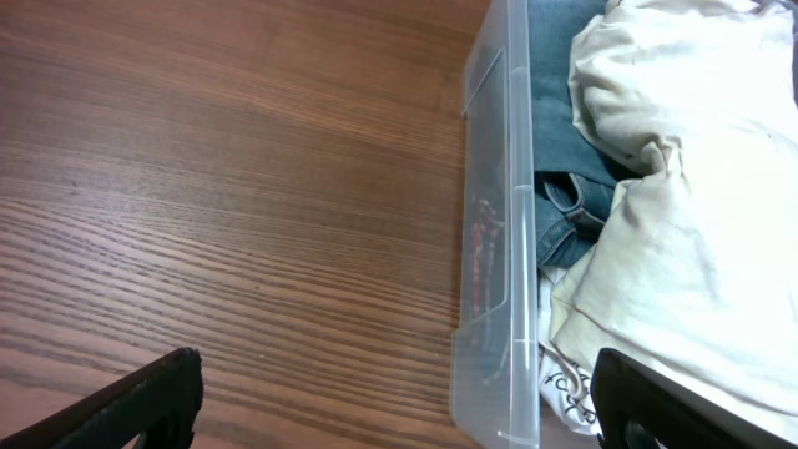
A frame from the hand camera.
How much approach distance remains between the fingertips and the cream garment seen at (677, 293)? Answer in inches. 4.3in.
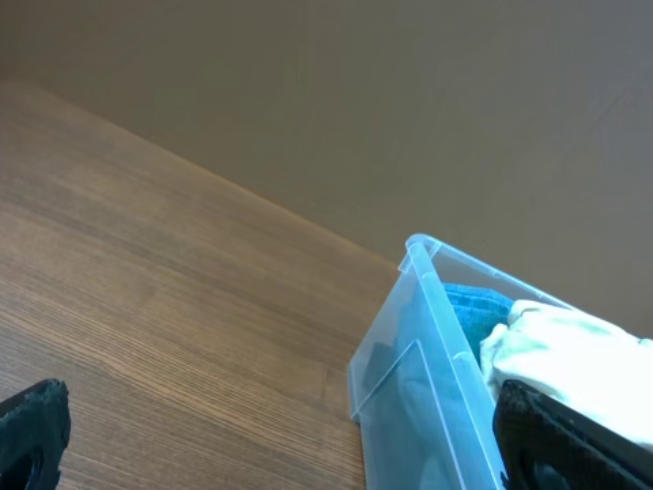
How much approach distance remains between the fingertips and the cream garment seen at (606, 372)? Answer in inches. 6.2in.
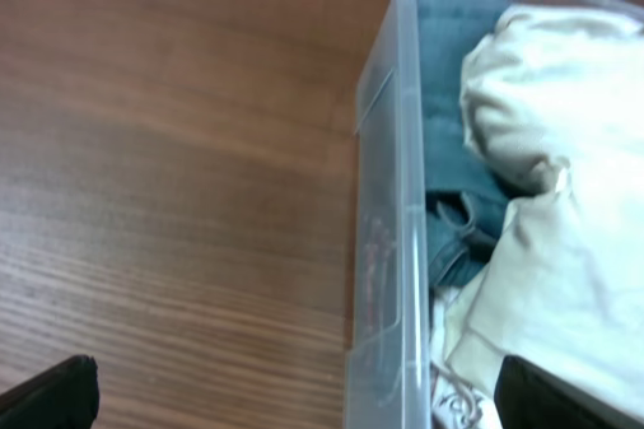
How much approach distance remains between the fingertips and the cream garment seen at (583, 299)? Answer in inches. 4.4in.
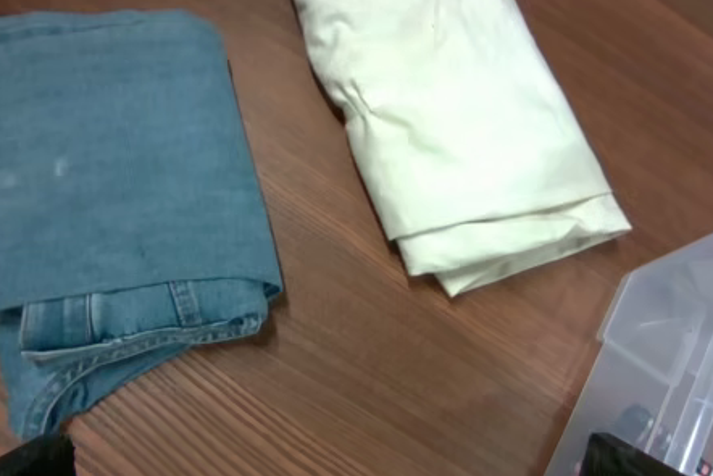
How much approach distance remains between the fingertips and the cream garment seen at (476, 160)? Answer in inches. 11.6in.
